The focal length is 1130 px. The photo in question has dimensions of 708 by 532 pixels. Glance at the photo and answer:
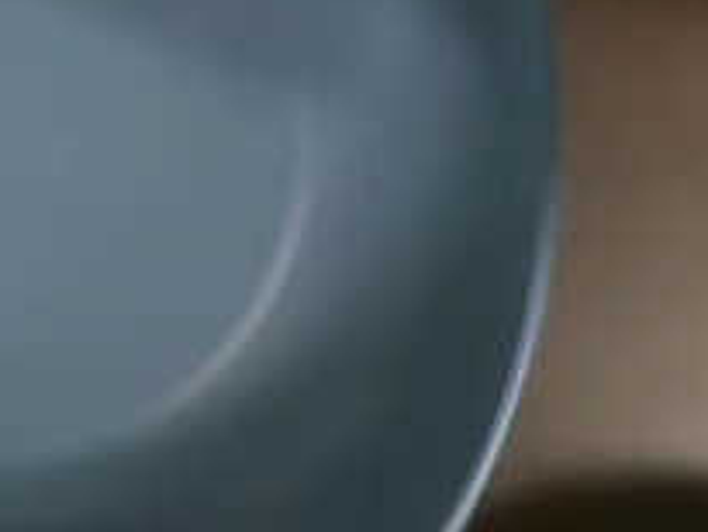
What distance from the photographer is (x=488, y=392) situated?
0.142 metres

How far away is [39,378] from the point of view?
0.688ft

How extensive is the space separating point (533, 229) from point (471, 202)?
0.028 metres

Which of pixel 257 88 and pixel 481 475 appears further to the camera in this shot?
pixel 257 88

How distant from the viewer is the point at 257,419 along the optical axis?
19.5cm

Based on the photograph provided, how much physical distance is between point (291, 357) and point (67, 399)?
0.042m

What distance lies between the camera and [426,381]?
164 mm

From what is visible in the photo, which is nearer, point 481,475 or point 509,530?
point 481,475

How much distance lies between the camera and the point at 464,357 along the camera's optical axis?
0.154 m

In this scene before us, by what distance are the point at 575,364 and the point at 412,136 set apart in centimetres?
4.6

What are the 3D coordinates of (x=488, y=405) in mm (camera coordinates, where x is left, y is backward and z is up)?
(-17, -140, -18)

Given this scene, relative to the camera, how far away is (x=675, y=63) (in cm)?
17.2

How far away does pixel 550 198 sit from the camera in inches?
5.19

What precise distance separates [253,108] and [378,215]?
26 mm

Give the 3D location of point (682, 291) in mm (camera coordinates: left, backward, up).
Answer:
(-54, -179, -4)

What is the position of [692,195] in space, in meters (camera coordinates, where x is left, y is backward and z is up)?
(-0.054, -0.175, 0.012)

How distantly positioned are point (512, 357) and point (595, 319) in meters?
0.051

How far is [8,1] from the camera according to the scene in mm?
198

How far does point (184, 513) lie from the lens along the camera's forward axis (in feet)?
0.636
